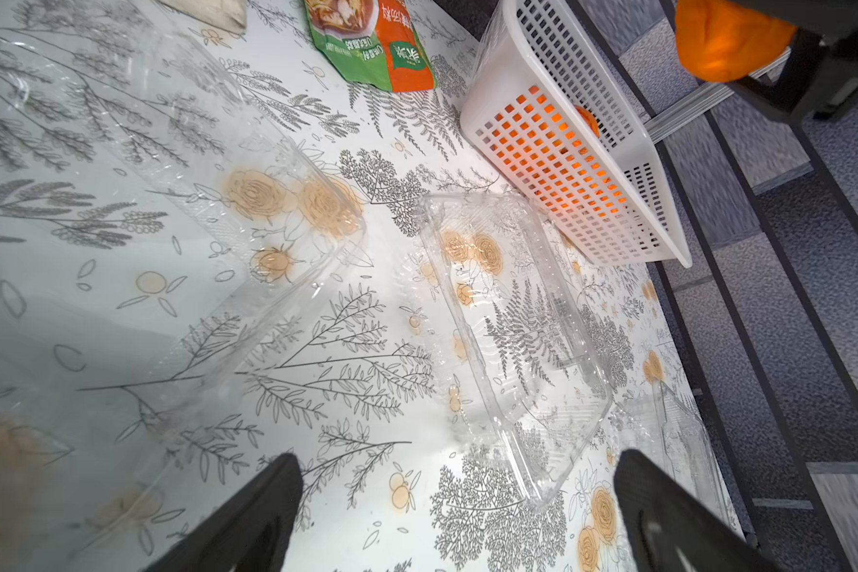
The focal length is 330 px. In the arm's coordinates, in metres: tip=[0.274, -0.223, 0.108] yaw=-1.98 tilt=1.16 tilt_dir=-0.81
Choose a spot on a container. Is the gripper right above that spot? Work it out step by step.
Container: at (528, 422)
Where the gripper would land: (326, 474)
Offset right in the image ≈ 0.159 m
Offset up in the image ≈ 0.037 m
Image right, in the arm's axes = (cos(yaw), sin(yaw)) = (cos(-1.98), sin(-1.98)) = (-0.398, -0.917)
Image up, in the arm's axes = (-sin(yaw), cos(yaw)) = (0.917, -0.398)
Move = offset right × image right + offset up × image up = 0.159 × (-0.398, -0.917) + 0.037 × (0.917, -0.398) = (-0.029, -0.161) m
Goal = tip + move = (0.274, -0.223) + (-0.029, -0.161) = (0.245, -0.384) m
Distance to move = √((-0.029)² + (-0.161)²) = 0.164 m
Lined up (within 0.02 m)? 0.164 ≥ 0.02, so no
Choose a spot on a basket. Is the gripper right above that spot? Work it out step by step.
Basket: at (596, 182)
Where the gripper would land: (326, 474)
Offset right in the image ≈ 0.191 m
Offset up in the image ≈ 0.242 m
Image right, in the arm's axes = (cos(yaw), sin(yaw)) = (cos(-1.98), sin(-1.98)) = (-0.398, -0.917)
Image up, in the arm's axes = (-sin(yaw), cos(yaw)) = (0.917, -0.398)
Move = offset right × image right + offset up × image up = 0.191 × (-0.398, -0.917) + 0.242 × (0.917, -0.398) = (0.146, -0.271) m
Goal = tip + move = (0.274, -0.223) + (0.146, -0.271) = (0.420, -0.494) m
Distance to move = √(0.146² + (-0.271)²) = 0.308 m
Lined up (within 0.02 m)? 0.308 ≥ 0.02, so no
